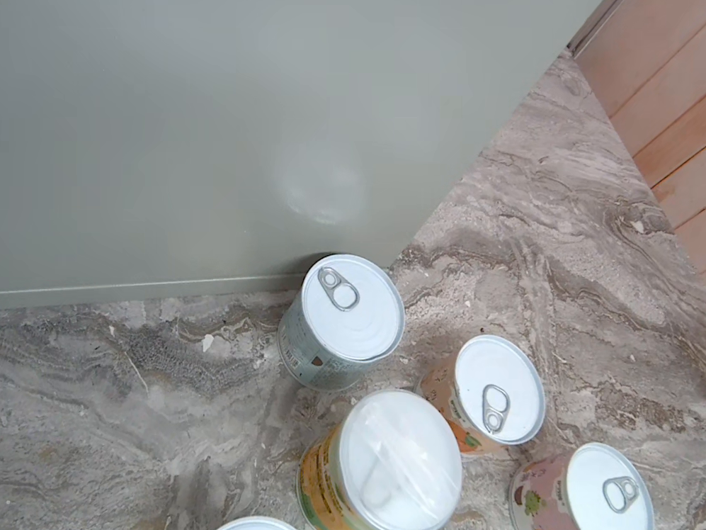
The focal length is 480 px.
Q1. Could you estimate how far pixel (195, 456) is from the camera?
A1. Roughly 29.0 centimeters.

Q2. which one closer to camera, pixel (133, 132) or pixel (61, 6)?
A2. Pixel (61, 6) is in front.

Q3. is pixel (527, 119) closer than 32 centimeters to the camera
Return a boolean.
A3. false

Q4. Pixel (527, 119) is how far from pixel (209, 71)?
A4. About 52.7 centimeters, straight-line.

Q5. What's the z-distance of pixel (67, 167) from the camera?
A5. Maybe 21.9 centimeters.

Q6. Please determine whether pixel (205, 405) is closer to the camera than pixel (209, 71). Return a boolean.
A6. false

Q7. How far are pixel (67, 167) and pixel (195, 456) from each other?
A7. Around 17.4 centimeters.

